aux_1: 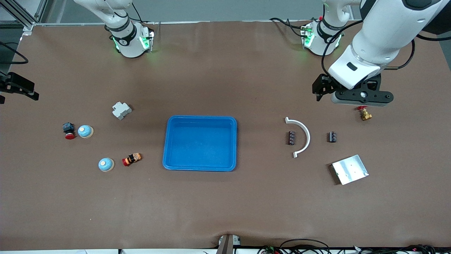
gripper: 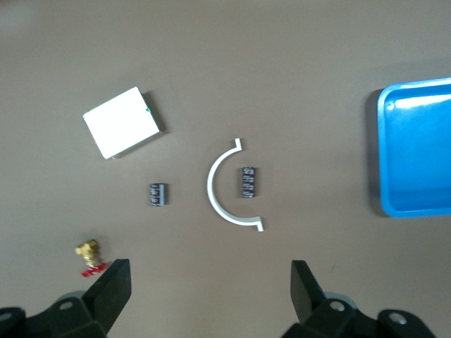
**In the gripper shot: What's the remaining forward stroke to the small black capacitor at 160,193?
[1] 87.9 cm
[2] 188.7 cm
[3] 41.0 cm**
3

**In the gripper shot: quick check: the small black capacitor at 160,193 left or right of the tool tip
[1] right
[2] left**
2

